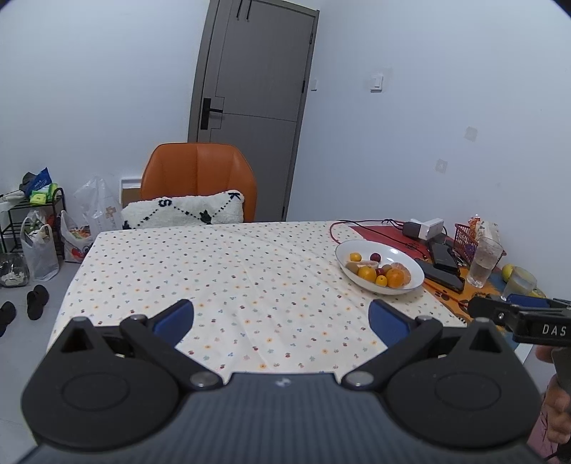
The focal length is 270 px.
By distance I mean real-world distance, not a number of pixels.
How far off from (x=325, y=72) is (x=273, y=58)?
417mm

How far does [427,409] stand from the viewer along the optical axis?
0.044 metres

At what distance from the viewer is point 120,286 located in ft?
1.303

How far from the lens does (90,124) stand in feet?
4.569

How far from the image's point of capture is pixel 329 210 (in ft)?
5.770

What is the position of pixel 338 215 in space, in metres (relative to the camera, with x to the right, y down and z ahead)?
(0.359, -0.149, 1.673)

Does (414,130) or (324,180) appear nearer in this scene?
(414,130)

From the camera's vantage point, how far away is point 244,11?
1426 millimetres

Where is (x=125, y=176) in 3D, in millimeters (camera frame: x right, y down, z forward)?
(-1159, -453, 1677)

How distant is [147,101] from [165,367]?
198.8 centimetres

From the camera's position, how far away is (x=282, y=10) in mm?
1518

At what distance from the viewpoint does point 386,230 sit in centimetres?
85.1

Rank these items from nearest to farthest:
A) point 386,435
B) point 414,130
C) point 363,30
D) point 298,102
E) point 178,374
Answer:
1. point 386,435
2. point 178,374
3. point 414,130
4. point 363,30
5. point 298,102

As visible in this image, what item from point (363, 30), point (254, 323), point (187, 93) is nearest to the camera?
point (254, 323)

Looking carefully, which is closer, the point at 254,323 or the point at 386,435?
the point at 386,435

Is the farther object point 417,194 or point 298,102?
point 298,102

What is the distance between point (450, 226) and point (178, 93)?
1.853 m

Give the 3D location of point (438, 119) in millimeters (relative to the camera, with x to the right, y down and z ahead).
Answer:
(682, -521, 933)

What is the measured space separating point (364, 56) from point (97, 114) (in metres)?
1.817

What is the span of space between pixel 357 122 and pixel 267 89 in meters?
0.812

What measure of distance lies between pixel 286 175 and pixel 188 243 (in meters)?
1.744

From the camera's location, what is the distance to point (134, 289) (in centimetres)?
39.9

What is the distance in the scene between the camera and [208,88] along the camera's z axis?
1.639 metres
